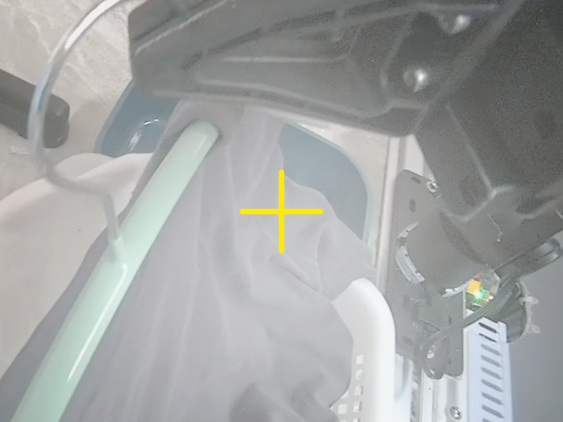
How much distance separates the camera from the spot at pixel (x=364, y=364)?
416 mm
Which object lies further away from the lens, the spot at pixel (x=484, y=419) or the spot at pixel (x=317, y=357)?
The spot at pixel (x=484, y=419)
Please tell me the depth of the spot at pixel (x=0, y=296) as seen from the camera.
291 mm
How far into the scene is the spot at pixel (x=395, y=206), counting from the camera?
612 mm
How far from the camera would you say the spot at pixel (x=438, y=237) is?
553 mm
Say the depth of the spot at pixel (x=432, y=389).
545 mm
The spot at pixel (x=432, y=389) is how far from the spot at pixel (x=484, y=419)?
47 mm
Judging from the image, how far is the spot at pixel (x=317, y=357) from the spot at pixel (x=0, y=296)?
221 mm
